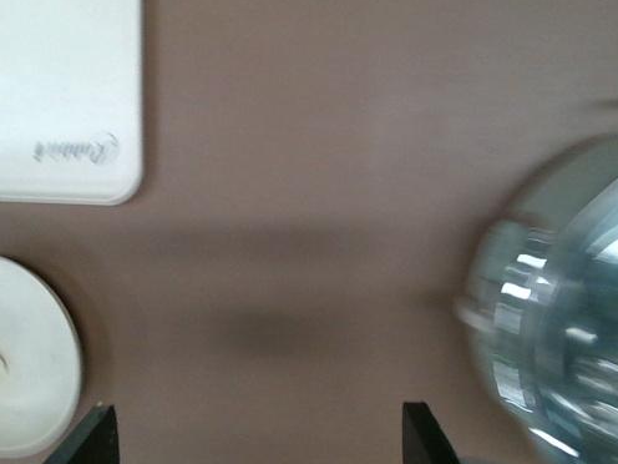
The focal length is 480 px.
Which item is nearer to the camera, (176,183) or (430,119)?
(430,119)

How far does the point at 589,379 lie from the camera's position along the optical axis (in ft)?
0.84

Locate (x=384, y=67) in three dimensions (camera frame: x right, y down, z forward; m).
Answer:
(0.058, -0.126, 0.373)

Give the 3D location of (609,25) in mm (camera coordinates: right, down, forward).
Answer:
(209, -143, 341)

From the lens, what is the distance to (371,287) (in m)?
0.39

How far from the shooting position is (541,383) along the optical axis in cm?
25.7

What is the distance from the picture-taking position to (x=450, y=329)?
1.260 ft

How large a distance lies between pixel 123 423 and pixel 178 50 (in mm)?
347

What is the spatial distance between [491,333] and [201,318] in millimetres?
248

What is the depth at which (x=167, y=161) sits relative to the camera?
0.42 m

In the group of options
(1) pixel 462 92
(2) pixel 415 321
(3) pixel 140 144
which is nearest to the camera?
(1) pixel 462 92

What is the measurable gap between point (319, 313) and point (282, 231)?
0.08m

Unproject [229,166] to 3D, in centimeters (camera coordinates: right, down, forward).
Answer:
(-6.7, -5.5, 40.5)

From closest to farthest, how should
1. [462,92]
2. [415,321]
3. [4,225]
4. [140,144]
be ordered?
1. [462,92]
2. [415,321]
3. [140,144]
4. [4,225]

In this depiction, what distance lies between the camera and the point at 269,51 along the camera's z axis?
388mm

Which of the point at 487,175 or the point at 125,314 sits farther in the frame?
the point at 125,314

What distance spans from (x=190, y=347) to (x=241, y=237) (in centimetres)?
11.3

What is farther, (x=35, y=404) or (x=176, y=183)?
(x=35, y=404)

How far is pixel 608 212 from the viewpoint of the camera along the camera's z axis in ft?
0.79

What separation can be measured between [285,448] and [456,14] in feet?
1.25

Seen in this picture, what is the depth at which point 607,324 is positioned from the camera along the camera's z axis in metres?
0.32

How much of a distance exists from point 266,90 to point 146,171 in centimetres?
12.8

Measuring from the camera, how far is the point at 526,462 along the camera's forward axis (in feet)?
1.26
